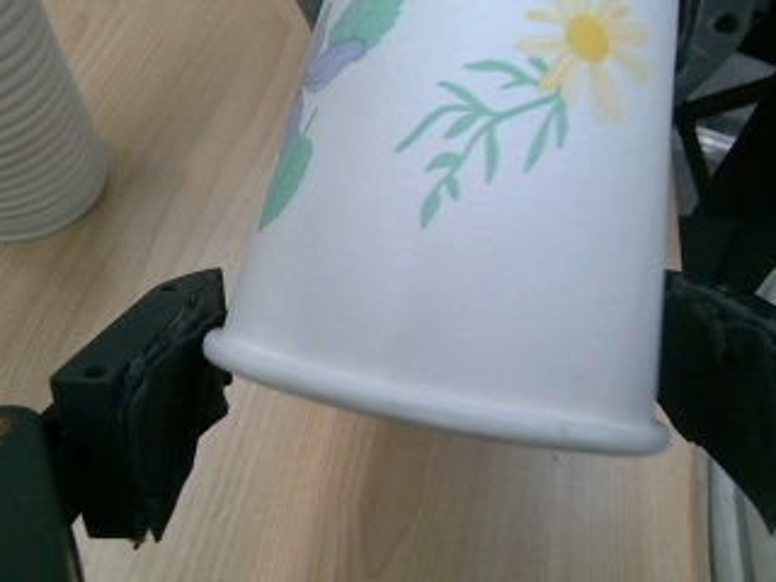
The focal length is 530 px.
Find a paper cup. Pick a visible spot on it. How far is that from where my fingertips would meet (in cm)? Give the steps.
Where the fingertips would meet: at (432, 300), depth ≈ 11.2 cm
Paper cup: at (447, 297), depth ≈ 6.3 cm
Forward = object depth − fingertip depth = 6.3 − 11.2 = -4.9 cm
Right of the fingertips ≈ -0.2 cm
Down from the fingertips ≈ -0.1 cm
Total distance = √(forward² + right² + down²) = √((-4.9)² + (-0.2)² + (-0.1)²) = 4.9 cm
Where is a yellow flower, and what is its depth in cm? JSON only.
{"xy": [595, 40], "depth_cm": 6.8}
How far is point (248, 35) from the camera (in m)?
0.307
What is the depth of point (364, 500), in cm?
19.5
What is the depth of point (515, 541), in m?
0.196
